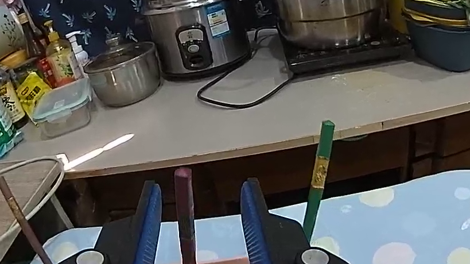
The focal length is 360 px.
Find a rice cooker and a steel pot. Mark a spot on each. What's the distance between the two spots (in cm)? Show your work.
Rice cooker: pixel (193, 10), depth ≈ 79.7 cm
Steel pot: pixel (123, 74), depth ≈ 82.4 cm
Offset in the image plane ≈ 22.1 cm
Depth offset = 82.4 - 79.7 = 2.7 cm
Total distance = √(offset in the image plane² + depth offset²) = √(22.1² + 2.7²) = 22.3 cm
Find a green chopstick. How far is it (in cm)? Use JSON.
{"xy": [327, 131], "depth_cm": 19.3}
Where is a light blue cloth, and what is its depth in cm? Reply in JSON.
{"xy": [451, 225], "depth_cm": 32.6}
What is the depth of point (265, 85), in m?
0.750
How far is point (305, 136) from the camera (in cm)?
54.3
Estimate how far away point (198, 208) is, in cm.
79.5
